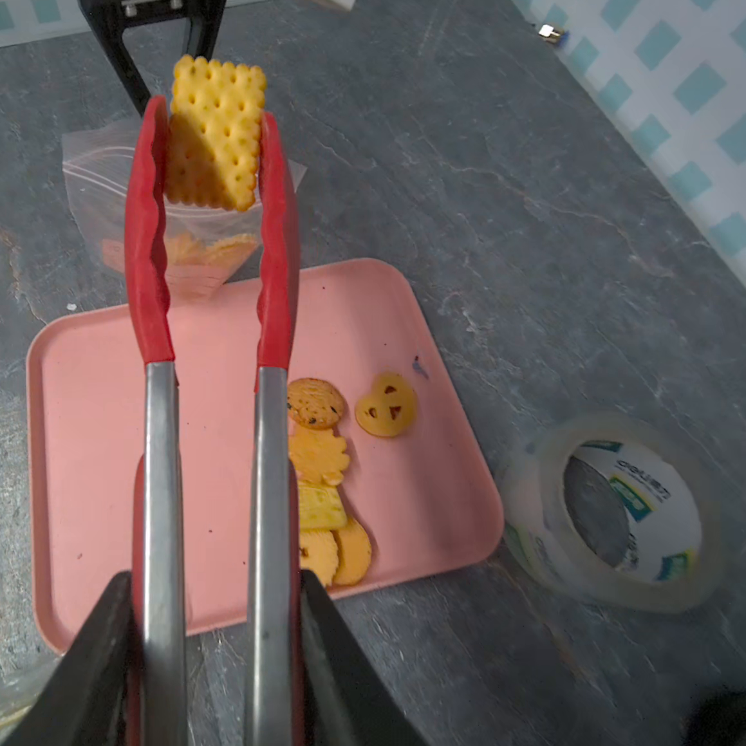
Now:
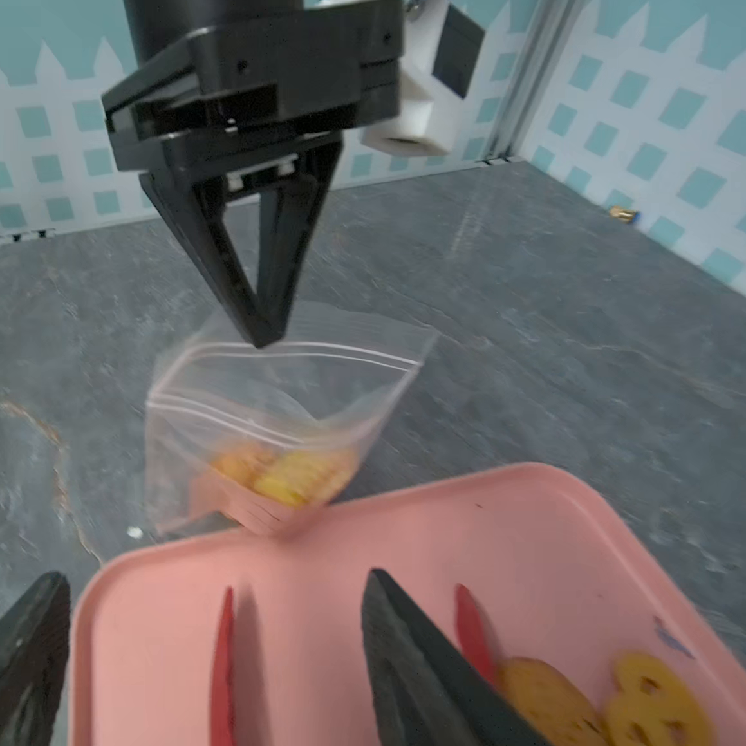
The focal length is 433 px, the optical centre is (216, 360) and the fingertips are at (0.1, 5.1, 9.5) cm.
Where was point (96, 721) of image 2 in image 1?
[46, 412]
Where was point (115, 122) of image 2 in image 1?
out of view
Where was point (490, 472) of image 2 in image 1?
[336, 264]
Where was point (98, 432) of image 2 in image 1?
[42, 236]
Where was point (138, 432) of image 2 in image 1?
[73, 235]
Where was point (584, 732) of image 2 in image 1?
[326, 410]
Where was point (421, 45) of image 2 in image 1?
out of view
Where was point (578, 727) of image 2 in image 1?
[325, 408]
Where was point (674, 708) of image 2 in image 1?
[399, 400]
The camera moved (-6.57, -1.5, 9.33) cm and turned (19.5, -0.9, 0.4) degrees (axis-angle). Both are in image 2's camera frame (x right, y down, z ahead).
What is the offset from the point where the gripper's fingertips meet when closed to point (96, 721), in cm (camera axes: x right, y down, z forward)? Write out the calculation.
In image 1: (46, 412)
Lens distortion: small, but non-square pixels can throw off triangulation
Depth: about 20.1 cm
Right of the camera: about -5.6 cm
Down from the camera: about 15.7 cm
Offset = (right, down, depth) - fingertips = (-5.6, 15.7, 20.1) - (0.1, 5.1, 9.5) = (-5.7, 10.6, 10.6) cm
Would the fingertips close on that exact spot? no
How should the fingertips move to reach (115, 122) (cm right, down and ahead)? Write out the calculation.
In image 1: out of view, so can't triangulate
Depth: about 14.9 cm
Right of the camera: about -3.5 cm
Down from the camera: about -7.6 cm
Offset = (right, down, depth) - fingertips = (-3.5, -7.6, 14.9) - (0.1, 5.1, 9.5) = (-3.6, -12.7, 5.4) cm
Would the fingertips close on that exact spot? no
